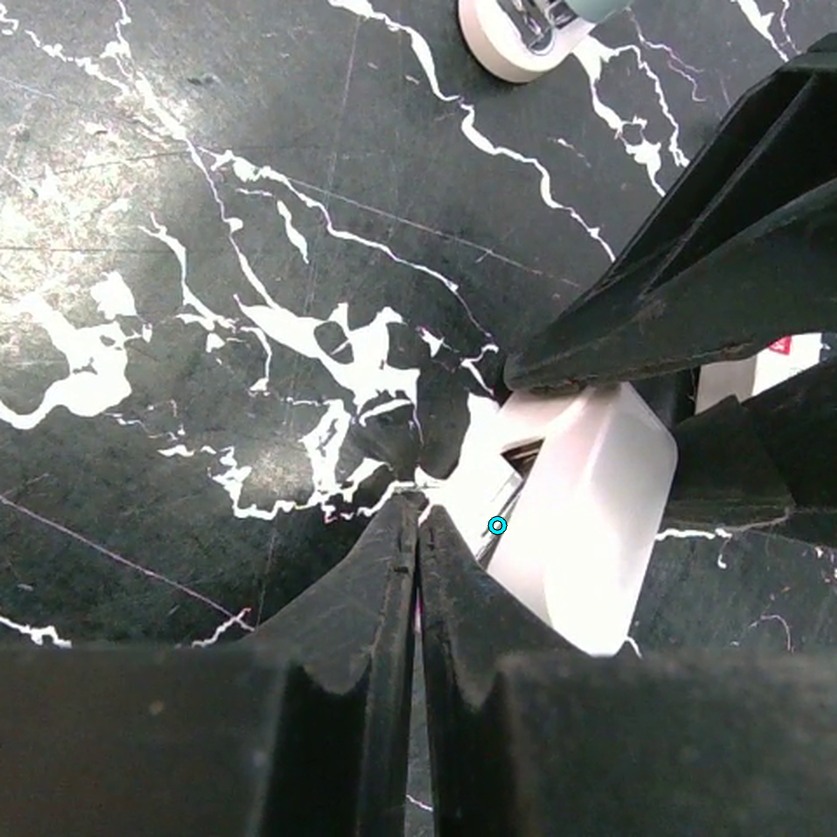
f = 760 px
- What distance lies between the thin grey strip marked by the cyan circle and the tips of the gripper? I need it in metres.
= 0.016
